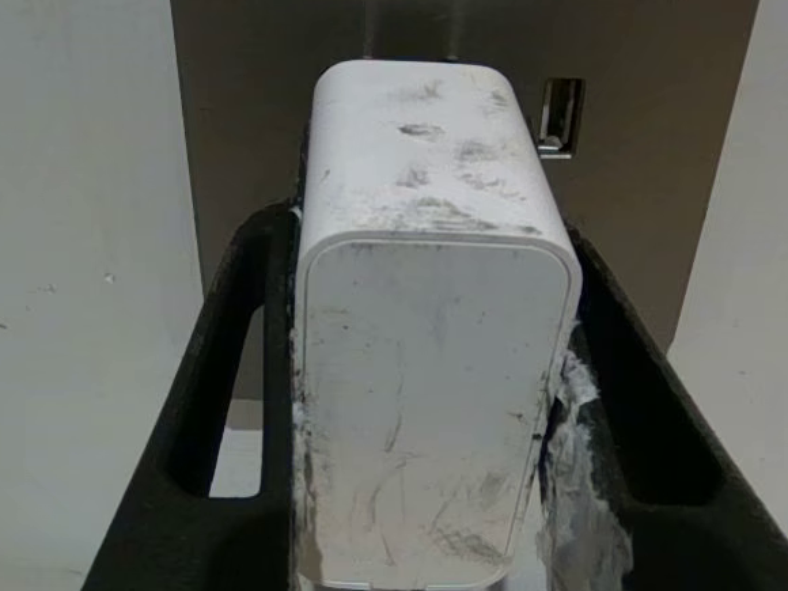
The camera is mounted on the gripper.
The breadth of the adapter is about 1 inch.
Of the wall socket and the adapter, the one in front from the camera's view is the adapter.
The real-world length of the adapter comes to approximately 3 inches.
